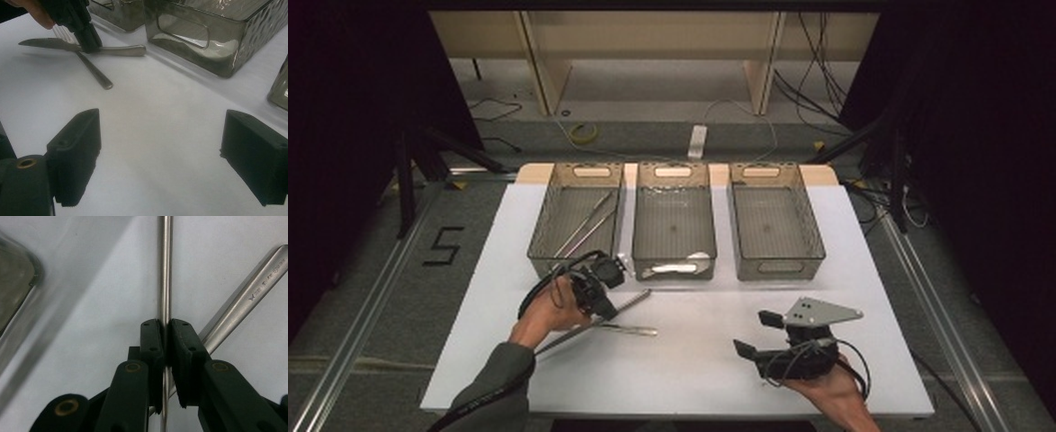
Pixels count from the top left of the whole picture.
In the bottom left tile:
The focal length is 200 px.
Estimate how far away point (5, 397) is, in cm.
11.4
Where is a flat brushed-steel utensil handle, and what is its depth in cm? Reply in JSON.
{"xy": [247, 294], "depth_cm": 11.3}
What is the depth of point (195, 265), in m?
0.11
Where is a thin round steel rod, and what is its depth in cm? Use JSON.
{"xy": [165, 266], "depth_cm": 11.0}
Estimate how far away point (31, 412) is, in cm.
11.6
